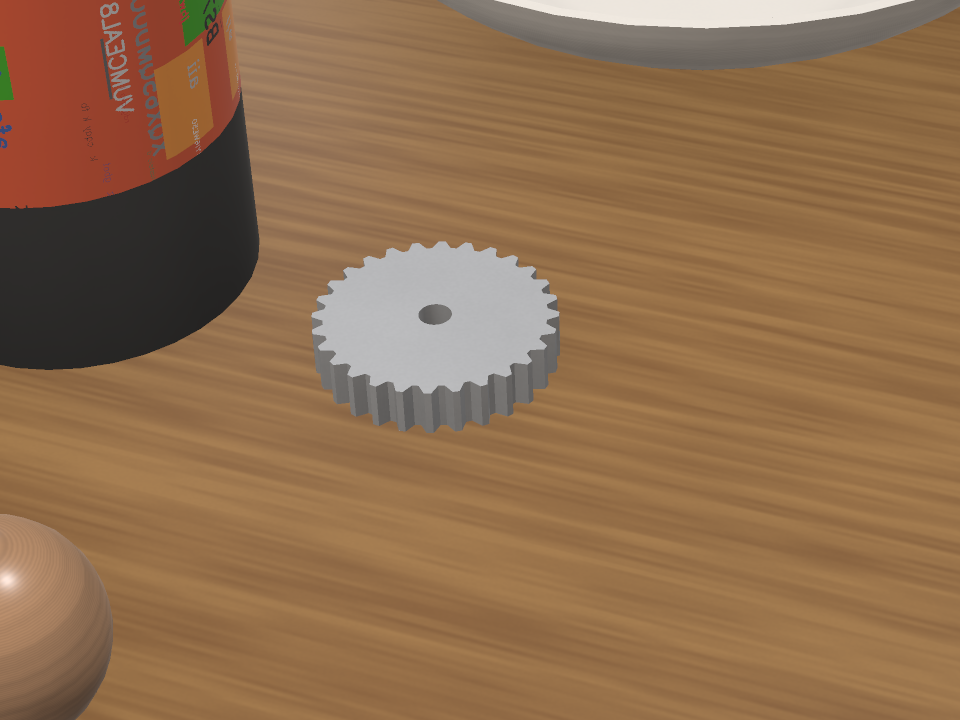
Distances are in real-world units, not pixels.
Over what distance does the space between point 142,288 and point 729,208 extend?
129 millimetres

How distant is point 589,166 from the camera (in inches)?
21.21

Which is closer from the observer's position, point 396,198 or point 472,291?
point 472,291

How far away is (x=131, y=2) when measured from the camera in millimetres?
446

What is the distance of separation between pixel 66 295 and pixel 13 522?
0.089m

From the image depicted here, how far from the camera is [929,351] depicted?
1.585 feet

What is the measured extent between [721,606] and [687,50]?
0.470 ft

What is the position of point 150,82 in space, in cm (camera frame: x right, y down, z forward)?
(-6.2, -5.3, 45.8)

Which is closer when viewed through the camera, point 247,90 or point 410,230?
point 410,230

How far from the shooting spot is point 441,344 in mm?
475

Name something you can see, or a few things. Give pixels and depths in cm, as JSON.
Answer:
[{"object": "gear", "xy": [436, 336], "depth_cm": 47.7}]

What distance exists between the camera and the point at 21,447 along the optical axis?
1.546 feet

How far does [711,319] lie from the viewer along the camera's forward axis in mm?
494

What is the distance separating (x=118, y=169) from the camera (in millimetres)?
464

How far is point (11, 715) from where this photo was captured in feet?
1.274

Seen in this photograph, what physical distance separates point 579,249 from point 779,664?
4.99 inches

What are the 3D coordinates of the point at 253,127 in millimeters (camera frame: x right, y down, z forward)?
(-52, -53, 556)

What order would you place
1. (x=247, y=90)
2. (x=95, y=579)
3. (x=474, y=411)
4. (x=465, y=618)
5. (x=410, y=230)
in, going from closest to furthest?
1. (x=95, y=579)
2. (x=465, y=618)
3. (x=474, y=411)
4. (x=410, y=230)
5. (x=247, y=90)
